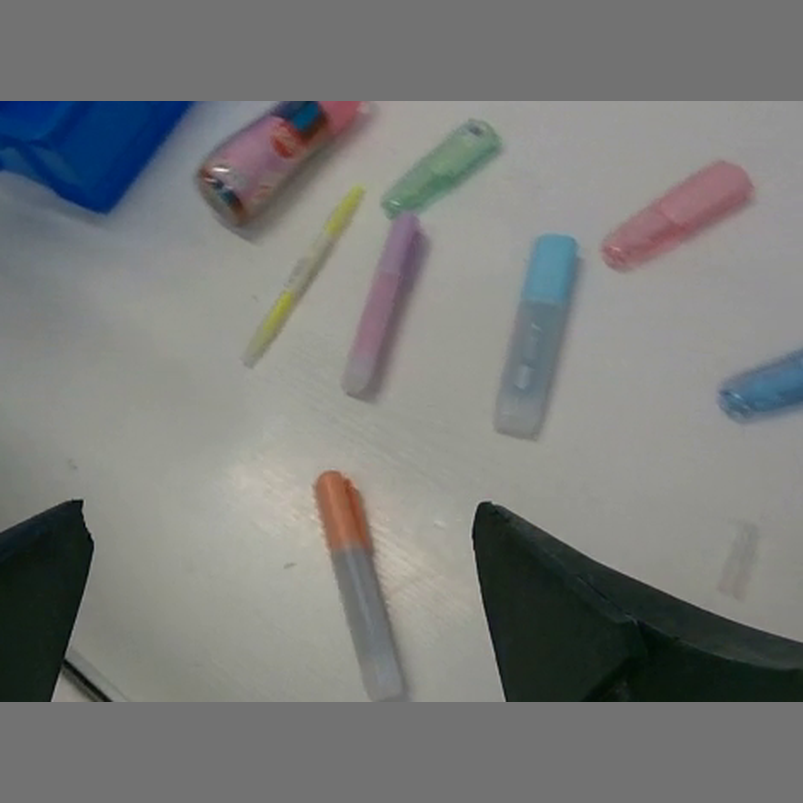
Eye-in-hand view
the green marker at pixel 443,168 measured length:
0.08 metres
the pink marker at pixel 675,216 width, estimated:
0.03 metres
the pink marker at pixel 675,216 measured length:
0.08 metres
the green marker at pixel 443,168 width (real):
0.03 metres
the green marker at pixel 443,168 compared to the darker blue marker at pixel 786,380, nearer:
the darker blue marker
